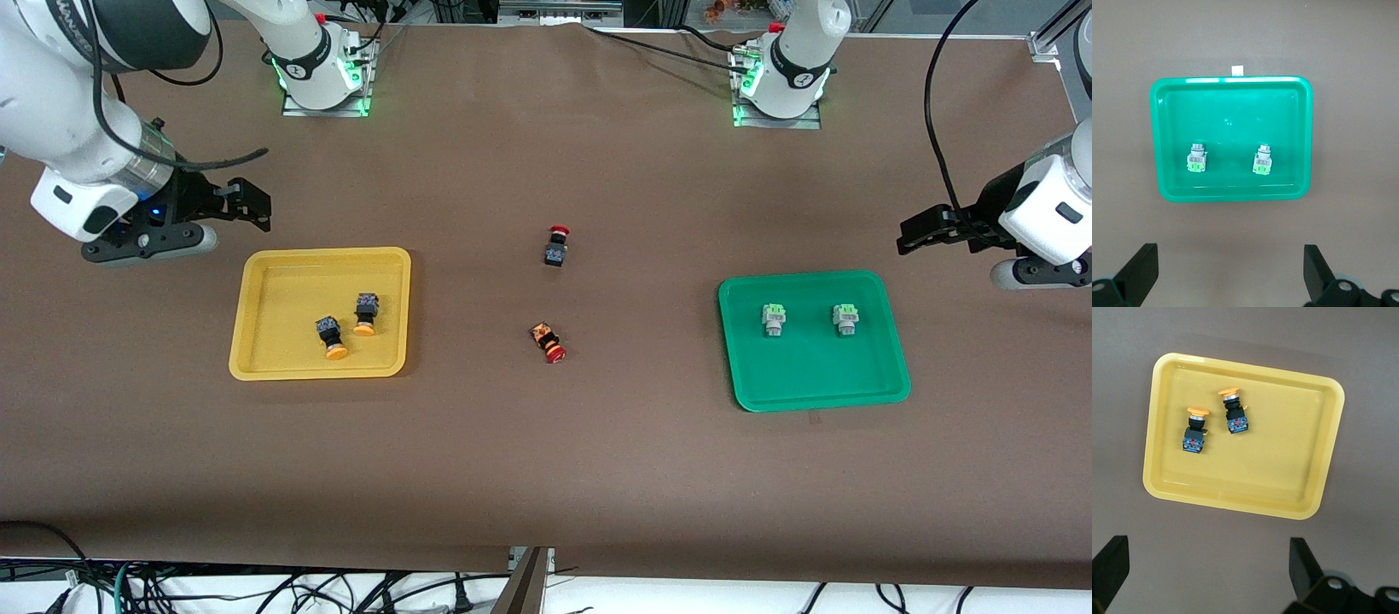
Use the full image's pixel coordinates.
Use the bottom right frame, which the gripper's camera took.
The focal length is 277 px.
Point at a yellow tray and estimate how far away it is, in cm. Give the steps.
Pixel: (1285, 460)
Edge pixels: (1147, 422), (1332, 451)
Size in pixels = sqrt((1332 - 1147)^2 + (451 - 422)^2) = 187 px
Physical size: about 33.5 cm
Depth = focal length * physical size / size in pixels = 277 * 33.5 / 187 = 49.6 cm
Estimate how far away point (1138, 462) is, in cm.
53.4
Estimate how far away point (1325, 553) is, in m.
0.562
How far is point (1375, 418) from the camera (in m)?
0.506
